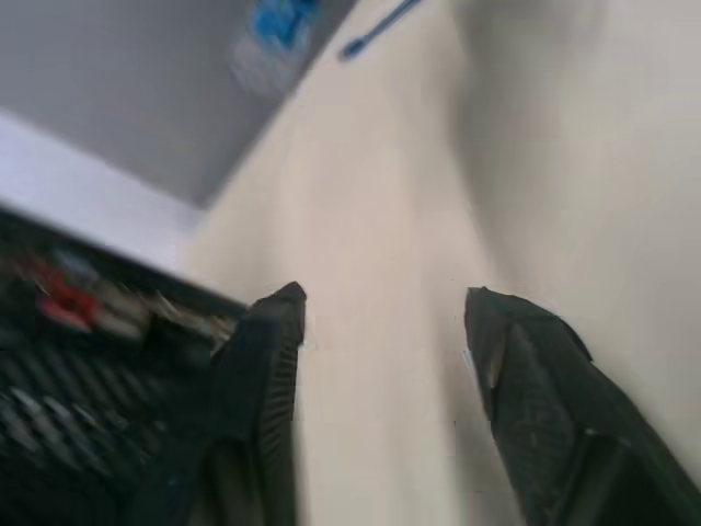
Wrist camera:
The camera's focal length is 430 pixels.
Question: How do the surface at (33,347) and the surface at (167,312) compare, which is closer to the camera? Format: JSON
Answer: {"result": "surface at (33,347)"}

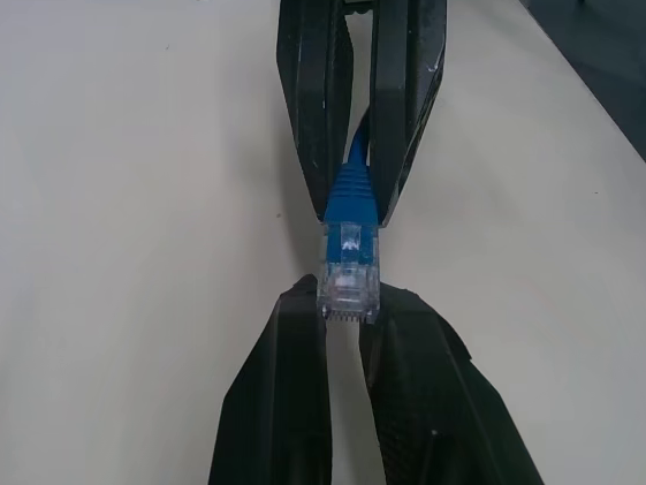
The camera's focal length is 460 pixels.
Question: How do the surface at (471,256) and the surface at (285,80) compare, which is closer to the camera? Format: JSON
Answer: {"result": "surface at (285,80)"}

